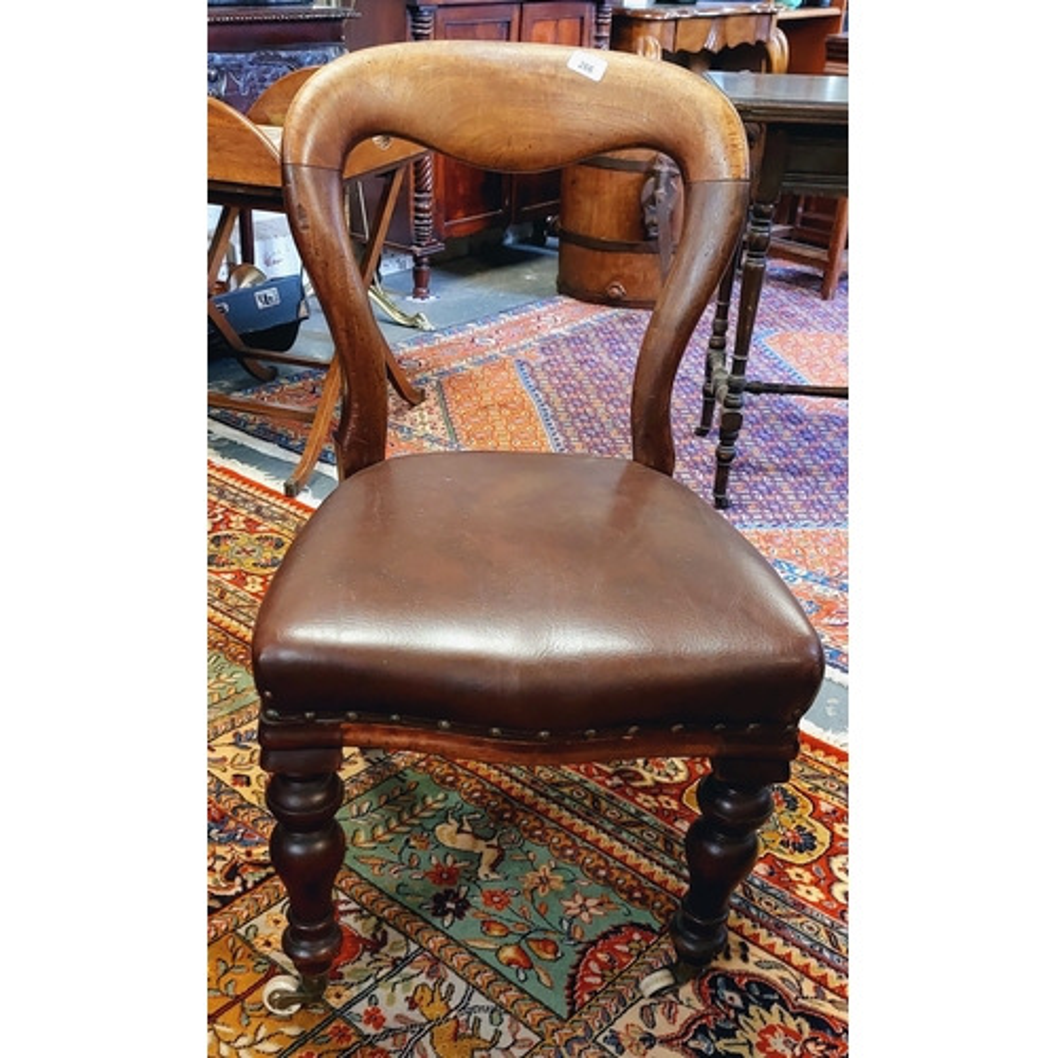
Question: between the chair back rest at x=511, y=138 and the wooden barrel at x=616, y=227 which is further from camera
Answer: The wooden barrel.

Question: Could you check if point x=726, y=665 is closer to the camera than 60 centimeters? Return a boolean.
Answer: False

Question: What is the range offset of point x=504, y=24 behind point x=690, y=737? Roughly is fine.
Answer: 174 centimeters.

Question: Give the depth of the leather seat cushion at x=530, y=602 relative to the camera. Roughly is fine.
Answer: 139 centimeters.

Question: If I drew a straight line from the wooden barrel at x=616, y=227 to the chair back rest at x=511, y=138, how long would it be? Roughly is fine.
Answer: 162 centimeters.

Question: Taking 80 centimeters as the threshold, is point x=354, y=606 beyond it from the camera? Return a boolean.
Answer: True

